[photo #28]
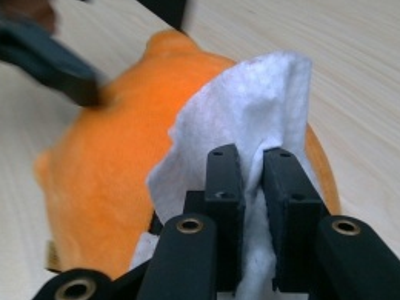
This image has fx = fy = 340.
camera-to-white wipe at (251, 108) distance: 10.3 cm.
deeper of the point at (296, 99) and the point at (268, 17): The point at (268, 17).
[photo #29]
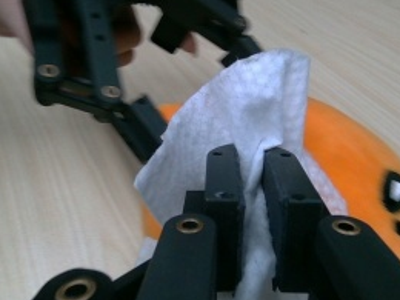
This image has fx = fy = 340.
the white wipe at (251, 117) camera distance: 10.1 cm.
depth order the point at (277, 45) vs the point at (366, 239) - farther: The point at (277, 45).
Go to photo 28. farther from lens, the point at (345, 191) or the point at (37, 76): The point at (345, 191).
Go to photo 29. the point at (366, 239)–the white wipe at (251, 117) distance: 5.0 cm.
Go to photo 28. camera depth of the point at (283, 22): 35.4 cm.
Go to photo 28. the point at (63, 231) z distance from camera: 12.5 cm.
